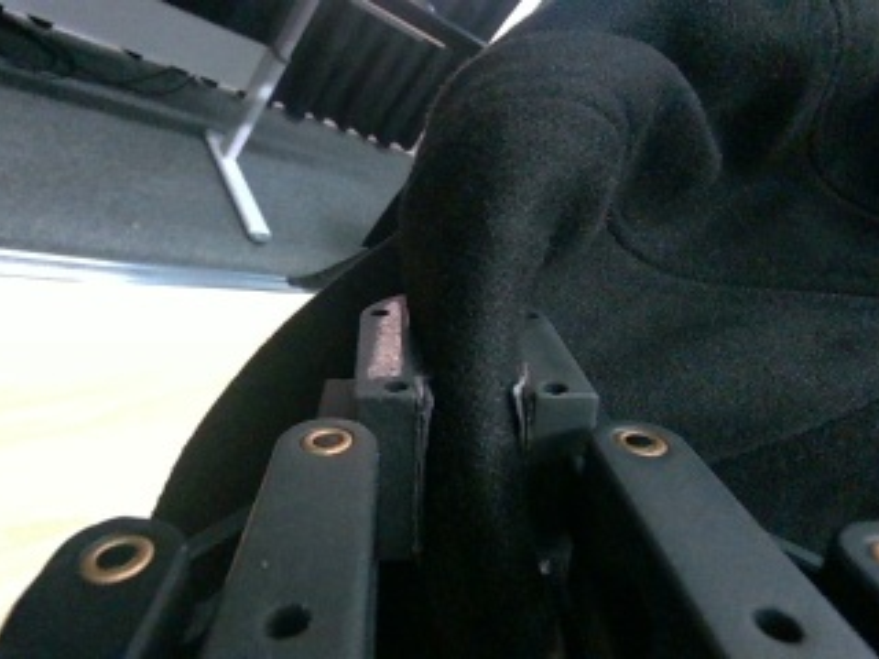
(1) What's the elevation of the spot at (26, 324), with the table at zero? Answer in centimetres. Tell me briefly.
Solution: It's 0.0 centimetres up.
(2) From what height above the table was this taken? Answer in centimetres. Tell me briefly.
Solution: The camera is at 35.5 centimetres.
